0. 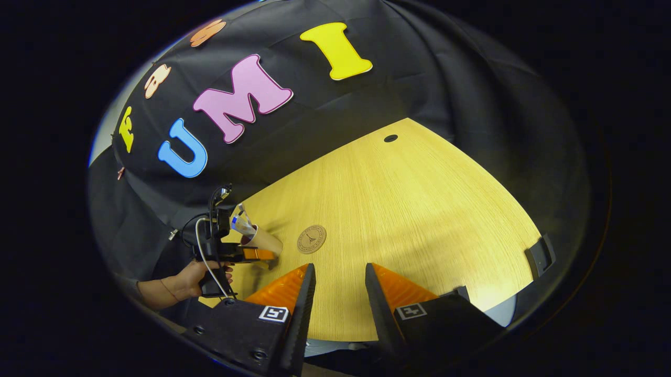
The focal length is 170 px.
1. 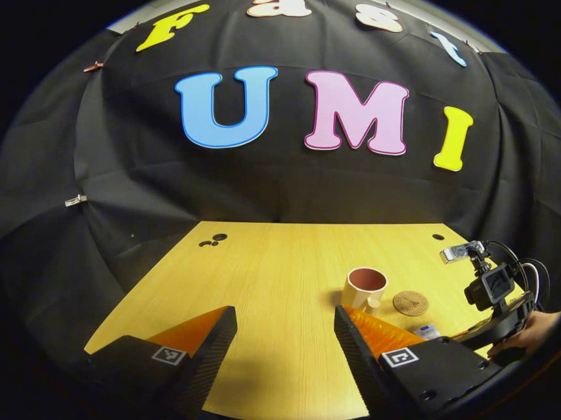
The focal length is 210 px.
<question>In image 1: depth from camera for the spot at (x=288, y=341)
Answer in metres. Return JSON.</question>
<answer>{"answer_m": 0.282}</answer>
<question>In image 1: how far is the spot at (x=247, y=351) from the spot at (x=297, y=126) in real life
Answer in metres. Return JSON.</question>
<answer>{"answer_m": 0.671}</answer>
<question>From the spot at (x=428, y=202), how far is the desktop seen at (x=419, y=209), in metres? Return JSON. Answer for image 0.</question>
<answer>{"answer_m": 0.025}</answer>
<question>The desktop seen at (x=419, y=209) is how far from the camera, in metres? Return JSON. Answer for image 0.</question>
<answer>{"answer_m": 0.294}</answer>
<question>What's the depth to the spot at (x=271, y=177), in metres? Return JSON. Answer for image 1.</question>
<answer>{"answer_m": 0.681}</answer>
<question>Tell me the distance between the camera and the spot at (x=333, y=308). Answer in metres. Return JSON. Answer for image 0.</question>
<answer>{"answer_m": 0.231}</answer>
